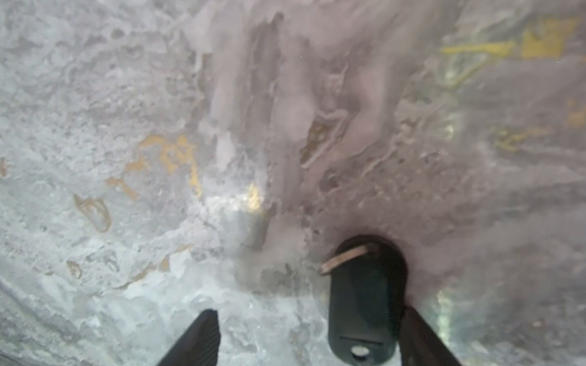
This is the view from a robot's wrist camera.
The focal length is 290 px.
Query: Does point 168,306 or point 387,212 sit farther from the camera?
Result: Point 168,306
Query: Does point 541,327 or point 158,244 sit farther from the camera?
Result: Point 158,244
Query: distance from the key seen at 365,310 to point 100,20?
Result: 111 millimetres
Query: Has the key seen at 365,310 got more than 200 millimetres of space between it and the camera? True or false?
Result: False
Query: how far is it point 541,327 to point 331,225
Result: 67 millimetres
Query: Say how far point 387,212 is from point 158,244.
Result: 82 millimetres
Query: Measure the straight-line distance from point 168,306 to point 142,33.
Result: 96 millimetres
